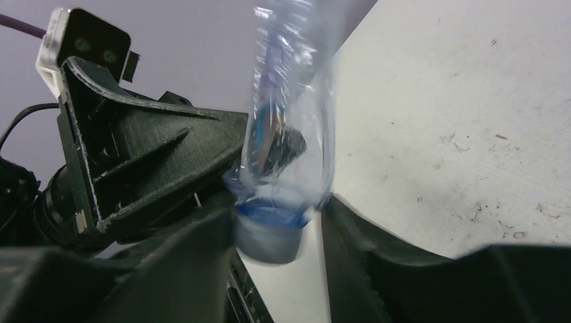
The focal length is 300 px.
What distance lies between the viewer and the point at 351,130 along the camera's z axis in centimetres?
48.7

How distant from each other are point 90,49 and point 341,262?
0.207m

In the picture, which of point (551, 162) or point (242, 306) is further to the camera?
point (242, 306)

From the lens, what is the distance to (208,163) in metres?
0.125

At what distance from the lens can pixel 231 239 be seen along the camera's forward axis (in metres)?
0.122

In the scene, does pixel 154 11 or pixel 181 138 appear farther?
pixel 154 11

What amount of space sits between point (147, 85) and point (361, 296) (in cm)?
57.5

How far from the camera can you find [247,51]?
602 mm

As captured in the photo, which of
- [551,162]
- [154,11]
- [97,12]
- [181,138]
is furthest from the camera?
[154,11]

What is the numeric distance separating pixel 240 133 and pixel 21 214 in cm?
17.1

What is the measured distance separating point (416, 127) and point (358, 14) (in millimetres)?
396

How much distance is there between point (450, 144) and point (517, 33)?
17.5 cm

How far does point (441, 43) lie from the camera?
1.503ft

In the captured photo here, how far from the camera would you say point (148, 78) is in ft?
1.768

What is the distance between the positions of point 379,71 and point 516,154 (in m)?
0.269

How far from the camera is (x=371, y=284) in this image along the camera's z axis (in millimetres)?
57

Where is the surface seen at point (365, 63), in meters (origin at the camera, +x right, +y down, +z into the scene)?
(0.148, -0.182, 0.554)

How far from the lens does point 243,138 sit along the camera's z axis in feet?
0.395

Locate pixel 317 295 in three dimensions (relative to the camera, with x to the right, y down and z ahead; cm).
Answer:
(4.0, 16.7, 37.2)

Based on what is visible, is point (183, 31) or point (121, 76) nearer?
point (121, 76)

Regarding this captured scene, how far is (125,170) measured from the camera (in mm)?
136

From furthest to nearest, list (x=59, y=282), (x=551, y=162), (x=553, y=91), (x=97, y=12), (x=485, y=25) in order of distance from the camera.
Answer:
(x=97, y=12), (x=485, y=25), (x=553, y=91), (x=551, y=162), (x=59, y=282)

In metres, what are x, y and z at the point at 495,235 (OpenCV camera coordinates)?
(0.201, 0.070, 0.284)
